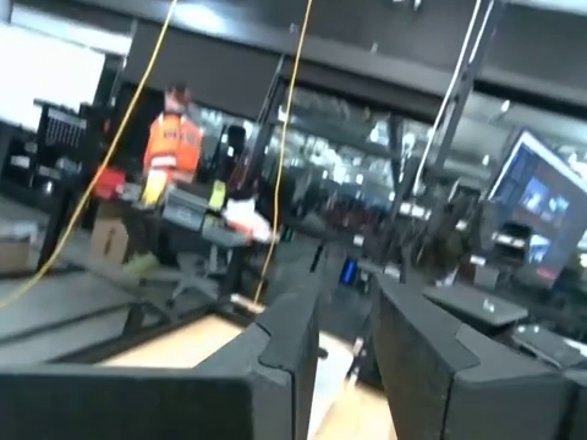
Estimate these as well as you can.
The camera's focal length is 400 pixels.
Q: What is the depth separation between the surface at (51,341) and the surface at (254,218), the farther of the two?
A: approximately 0.57 metres
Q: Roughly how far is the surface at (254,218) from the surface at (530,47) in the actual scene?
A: approximately 2.25 metres
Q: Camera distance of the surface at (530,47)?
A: approximately 2.69 metres
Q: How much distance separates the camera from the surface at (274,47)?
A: approximately 3.12 metres
